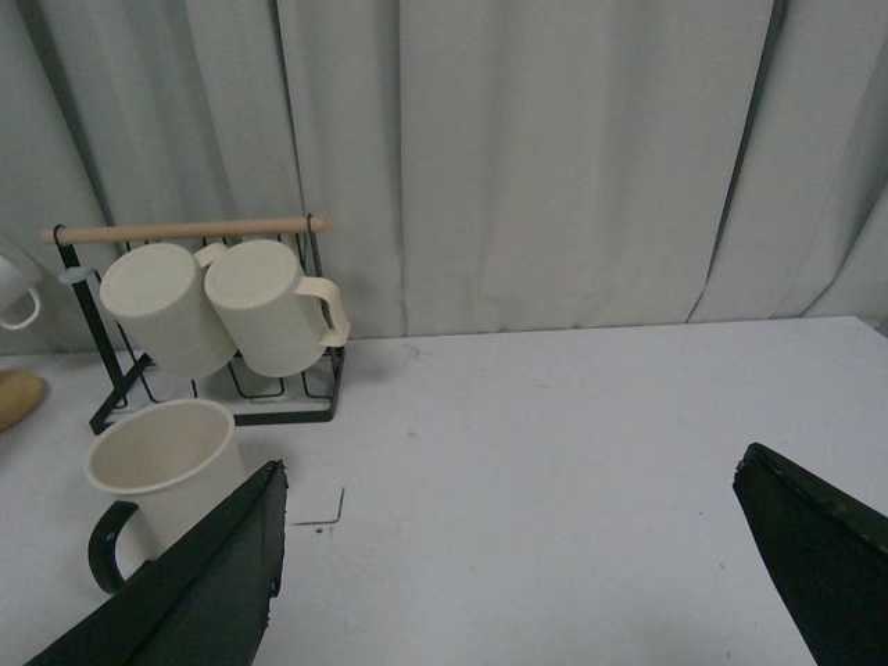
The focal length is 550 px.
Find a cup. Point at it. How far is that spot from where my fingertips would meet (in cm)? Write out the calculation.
Where the fingertips would meet: pixel (488, 463), depth ≈ 10.0 cm
Cup: pixel (267, 301), depth ≈ 42.1 cm
Forward = object depth − fingertip depth = 42.1 − 10.0 = 32.1 cm
Right of the fingertips ≈ -14.4 cm
Down from the fingertips ≈ -5.1 cm
Total distance = √(forward² + right² + down²) = √(32.1² + (-14.4)² + (-5.1)²) = 35.5 cm
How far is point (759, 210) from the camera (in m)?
0.565
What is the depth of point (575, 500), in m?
0.435
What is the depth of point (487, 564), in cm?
38.5
